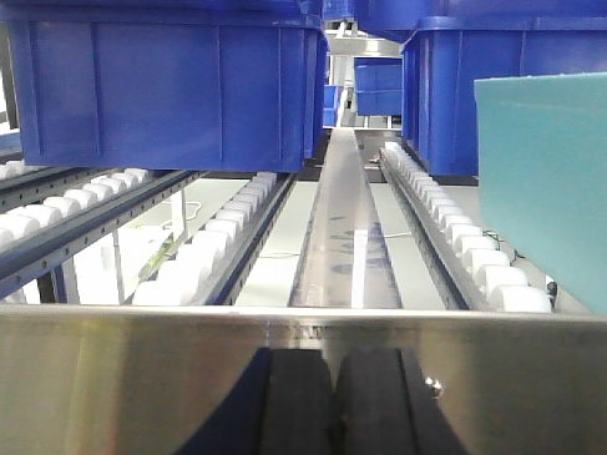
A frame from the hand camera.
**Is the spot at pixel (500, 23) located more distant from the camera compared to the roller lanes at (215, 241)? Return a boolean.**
True

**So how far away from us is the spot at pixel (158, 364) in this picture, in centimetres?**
21.2 cm

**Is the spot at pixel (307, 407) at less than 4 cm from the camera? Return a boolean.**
False

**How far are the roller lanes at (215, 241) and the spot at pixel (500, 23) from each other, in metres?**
0.398 m

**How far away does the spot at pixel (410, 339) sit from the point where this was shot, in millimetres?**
211 mm

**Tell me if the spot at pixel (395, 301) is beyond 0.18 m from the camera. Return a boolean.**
True

